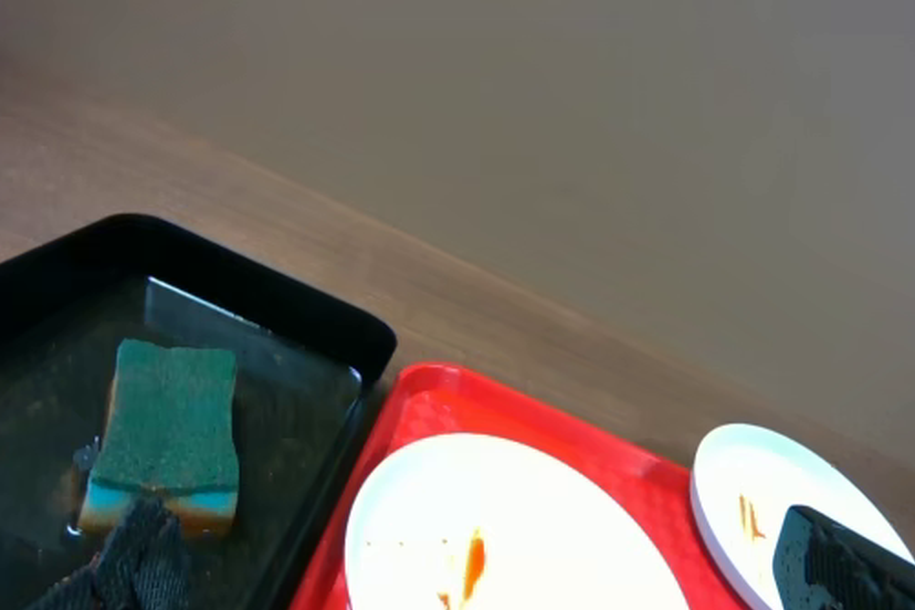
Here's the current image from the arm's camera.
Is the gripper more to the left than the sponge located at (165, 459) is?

no

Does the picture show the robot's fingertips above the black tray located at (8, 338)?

no

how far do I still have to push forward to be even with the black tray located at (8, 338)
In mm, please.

190 mm

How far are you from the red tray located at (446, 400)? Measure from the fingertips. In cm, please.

31.5 cm

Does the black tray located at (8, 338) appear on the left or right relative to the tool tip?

left

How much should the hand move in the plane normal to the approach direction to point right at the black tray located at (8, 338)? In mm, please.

left 236 mm, down 60 mm

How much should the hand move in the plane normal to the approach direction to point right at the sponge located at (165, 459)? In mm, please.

left 132 mm, down 85 mm

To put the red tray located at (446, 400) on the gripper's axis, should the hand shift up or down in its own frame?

down

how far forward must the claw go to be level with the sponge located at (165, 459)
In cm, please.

12.7 cm

